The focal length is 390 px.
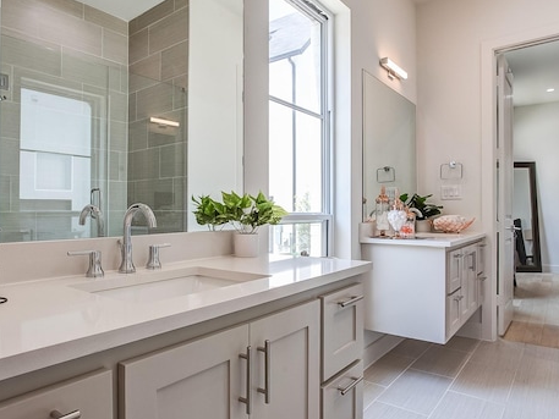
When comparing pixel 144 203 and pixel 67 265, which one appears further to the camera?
pixel 144 203

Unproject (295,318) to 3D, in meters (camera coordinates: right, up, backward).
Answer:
(0.04, -0.31, -1.11)

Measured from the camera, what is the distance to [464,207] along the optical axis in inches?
135

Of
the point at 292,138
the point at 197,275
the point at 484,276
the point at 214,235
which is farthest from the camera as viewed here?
the point at 484,276

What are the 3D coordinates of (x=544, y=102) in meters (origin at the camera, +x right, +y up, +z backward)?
(4.16, 1.69, -6.52)

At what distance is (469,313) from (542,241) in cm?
470

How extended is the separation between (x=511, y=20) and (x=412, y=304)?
97.5 inches

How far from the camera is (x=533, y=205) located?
6.53m

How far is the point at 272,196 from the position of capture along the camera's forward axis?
7.12ft

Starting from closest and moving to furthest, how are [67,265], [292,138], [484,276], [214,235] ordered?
[67,265], [214,235], [292,138], [484,276]

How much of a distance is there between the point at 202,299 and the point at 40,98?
0.80 m

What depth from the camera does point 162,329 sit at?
0.72 metres

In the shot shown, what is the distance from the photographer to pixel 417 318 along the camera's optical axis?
8.07ft

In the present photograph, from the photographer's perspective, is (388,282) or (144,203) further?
(388,282)

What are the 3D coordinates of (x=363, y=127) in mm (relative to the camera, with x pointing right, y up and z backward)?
(575, 565, -2762)

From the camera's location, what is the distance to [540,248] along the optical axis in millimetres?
6548

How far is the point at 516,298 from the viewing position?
4824 millimetres

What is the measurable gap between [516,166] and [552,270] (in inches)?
68.8

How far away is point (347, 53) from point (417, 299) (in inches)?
64.4

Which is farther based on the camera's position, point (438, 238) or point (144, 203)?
point (438, 238)

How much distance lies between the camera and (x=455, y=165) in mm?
3466

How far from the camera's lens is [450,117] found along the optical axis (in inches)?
138

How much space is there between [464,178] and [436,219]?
475 mm
